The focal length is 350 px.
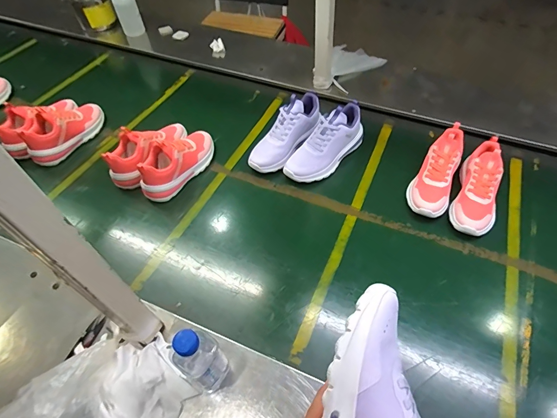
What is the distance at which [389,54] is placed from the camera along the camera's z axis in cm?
230.8

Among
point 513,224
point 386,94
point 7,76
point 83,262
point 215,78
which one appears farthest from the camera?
point 7,76

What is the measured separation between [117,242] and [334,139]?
56.1 centimetres

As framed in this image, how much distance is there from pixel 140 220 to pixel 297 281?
0.41 meters

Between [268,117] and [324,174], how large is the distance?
0.30 m

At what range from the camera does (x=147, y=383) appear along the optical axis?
553mm

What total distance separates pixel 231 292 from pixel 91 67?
1.04 m

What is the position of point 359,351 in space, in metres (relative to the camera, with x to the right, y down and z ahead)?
(0.078, 0.134, 0.322)

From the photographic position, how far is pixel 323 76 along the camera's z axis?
1.04m

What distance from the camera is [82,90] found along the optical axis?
50.08 inches

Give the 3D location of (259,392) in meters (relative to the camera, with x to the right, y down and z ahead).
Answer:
(-0.028, 0.296, 0.565)

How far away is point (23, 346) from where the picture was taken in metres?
0.65

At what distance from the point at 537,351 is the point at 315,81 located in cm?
86.7

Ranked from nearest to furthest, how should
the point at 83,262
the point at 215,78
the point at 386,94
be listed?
the point at 83,262
the point at 386,94
the point at 215,78

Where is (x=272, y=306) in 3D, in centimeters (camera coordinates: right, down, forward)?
(-1.1, 19.2, 68.6)

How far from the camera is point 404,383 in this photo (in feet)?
1.07

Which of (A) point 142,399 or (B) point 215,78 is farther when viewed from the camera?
(B) point 215,78

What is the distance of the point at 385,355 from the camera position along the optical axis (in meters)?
0.33

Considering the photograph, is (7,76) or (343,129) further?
(7,76)

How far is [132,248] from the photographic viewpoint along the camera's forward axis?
2.635ft

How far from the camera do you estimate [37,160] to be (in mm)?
952

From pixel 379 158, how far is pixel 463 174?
21.0cm
